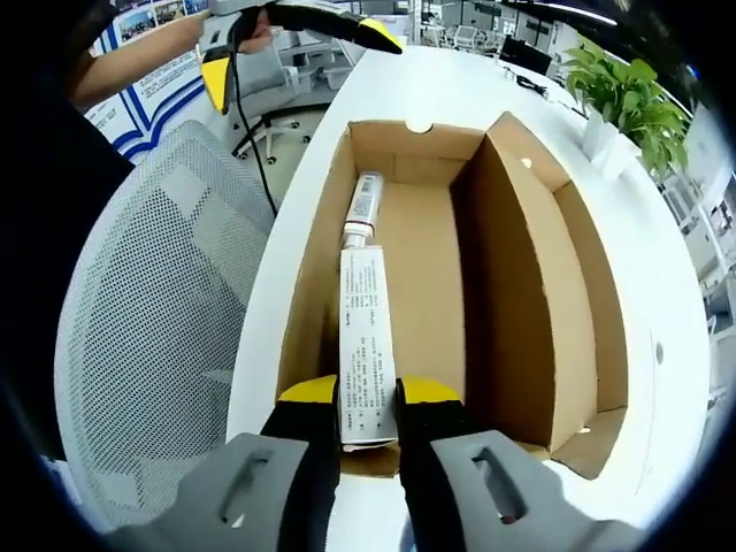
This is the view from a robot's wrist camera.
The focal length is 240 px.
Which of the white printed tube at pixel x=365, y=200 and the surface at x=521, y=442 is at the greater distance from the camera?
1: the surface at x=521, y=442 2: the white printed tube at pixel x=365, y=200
2: the white printed tube at pixel x=365, y=200
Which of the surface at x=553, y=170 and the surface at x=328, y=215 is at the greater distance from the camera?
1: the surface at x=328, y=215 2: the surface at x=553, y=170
2: the surface at x=553, y=170
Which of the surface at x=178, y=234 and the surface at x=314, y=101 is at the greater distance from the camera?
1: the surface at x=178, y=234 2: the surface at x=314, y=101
2: the surface at x=314, y=101
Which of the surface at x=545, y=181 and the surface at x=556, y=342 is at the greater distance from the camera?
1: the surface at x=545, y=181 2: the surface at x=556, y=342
1: the surface at x=545, y=181
